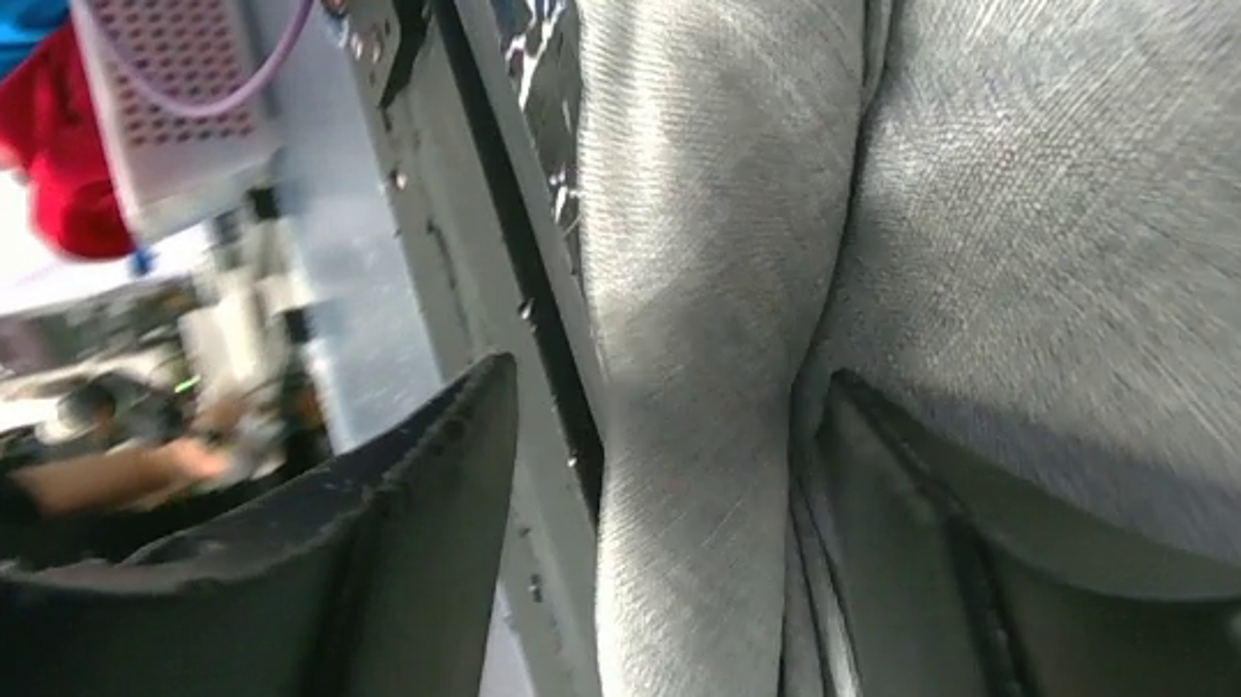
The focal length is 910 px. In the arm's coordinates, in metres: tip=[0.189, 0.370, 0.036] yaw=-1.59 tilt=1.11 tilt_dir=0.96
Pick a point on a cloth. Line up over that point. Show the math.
Cloth: pixel (1106, 132)
Going straight down, the gripper lands at: (660, 381)
Error right in the picture ≈ 0.054 m
Error up in the picture ≈ 0.048 m
Picture right, in the arm's axes = (cos(yaw), sin(yaw)) = (cos(-1.59), sin(-1.59)) = (-0.019, -1.000)
Picture up, in the arm's axes = (-sin(yaw), cos(yaw)) = (1.000, -0.019)
Move = error right * picture right + error up * picture up = 0.054 * (-0.019, -1.000) + 0.048 * (1.000, -0.019) = (0.047, -0.055) m
New position = tip + move = (0.189, 0.370) + (0.047, -0.055) = (0.236, 0.315) m
Distance to move = sqrt(0.047^2 + (-0.055)^2) = 0.072 m
Lined up before the move (within 0.02 m)? 0.072 >= 0.02, so no
